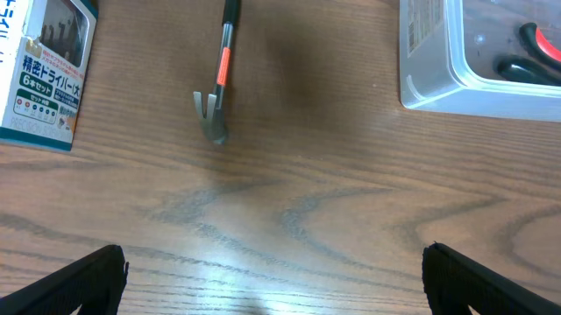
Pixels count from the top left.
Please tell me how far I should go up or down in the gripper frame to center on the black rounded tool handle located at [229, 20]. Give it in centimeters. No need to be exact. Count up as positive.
7

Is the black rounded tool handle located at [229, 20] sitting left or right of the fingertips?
left

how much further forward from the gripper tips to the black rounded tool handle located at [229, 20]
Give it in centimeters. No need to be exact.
21

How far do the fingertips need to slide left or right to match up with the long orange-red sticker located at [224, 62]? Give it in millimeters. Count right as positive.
-48

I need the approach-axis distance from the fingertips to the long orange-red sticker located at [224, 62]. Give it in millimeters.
178

